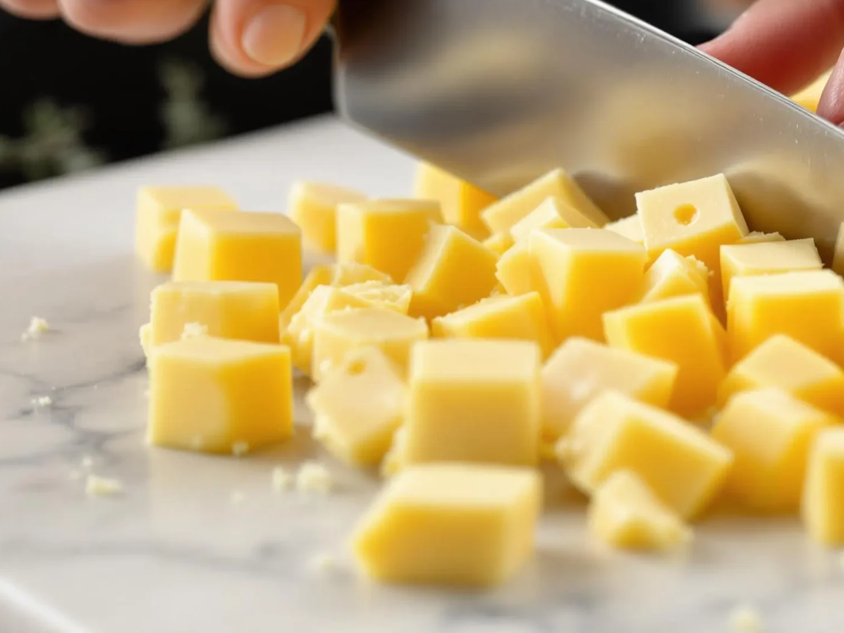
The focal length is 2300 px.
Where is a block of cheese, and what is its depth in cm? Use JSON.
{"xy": [450, 525], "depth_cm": 31.9}
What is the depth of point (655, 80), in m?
0.415
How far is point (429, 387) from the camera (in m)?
0.339
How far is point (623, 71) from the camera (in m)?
0.420
